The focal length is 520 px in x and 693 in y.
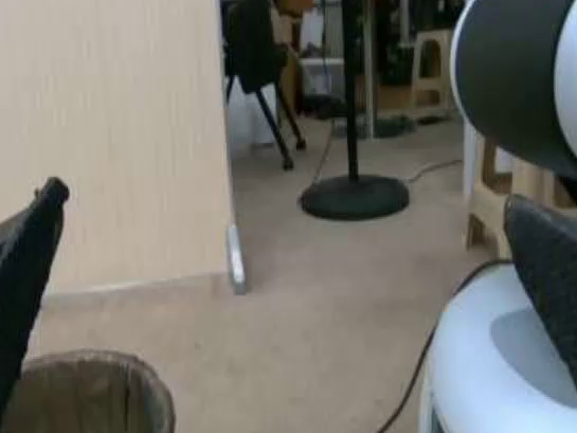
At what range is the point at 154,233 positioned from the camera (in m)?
1.451

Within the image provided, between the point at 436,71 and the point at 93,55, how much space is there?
297.1 centimetres

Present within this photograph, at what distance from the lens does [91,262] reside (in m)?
1.434

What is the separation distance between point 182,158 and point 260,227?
19.44 inches

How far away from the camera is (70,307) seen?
136.8cm

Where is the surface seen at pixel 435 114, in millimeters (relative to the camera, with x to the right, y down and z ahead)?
(965, -504, 3502)

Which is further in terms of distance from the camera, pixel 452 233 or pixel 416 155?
pixel 416 155

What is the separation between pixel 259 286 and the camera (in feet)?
4.667

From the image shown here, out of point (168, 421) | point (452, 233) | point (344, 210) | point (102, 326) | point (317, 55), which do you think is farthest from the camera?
point (317, 55)

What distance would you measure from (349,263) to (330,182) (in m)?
0.633

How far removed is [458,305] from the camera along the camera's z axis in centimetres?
70.5

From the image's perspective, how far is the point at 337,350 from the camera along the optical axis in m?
1.114

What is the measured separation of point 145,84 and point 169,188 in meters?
0.226

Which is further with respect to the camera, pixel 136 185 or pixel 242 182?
pixel 242 182

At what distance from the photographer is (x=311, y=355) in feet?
3.620

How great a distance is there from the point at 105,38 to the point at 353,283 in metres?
0.826

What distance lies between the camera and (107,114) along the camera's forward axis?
4.525ft

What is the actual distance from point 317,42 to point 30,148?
3.331m

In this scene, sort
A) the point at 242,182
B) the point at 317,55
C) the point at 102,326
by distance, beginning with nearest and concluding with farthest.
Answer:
1. the point at 102,326
2. the point at 242,182
3. the point at 317,55

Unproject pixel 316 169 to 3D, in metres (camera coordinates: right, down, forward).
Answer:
(0.127, -0.167, 2.506)

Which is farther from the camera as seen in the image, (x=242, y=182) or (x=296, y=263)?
(x=242, y=182)

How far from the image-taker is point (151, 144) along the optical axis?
1.410 m

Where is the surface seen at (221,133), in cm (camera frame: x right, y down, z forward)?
(-18.8, -17.3, 143.5)
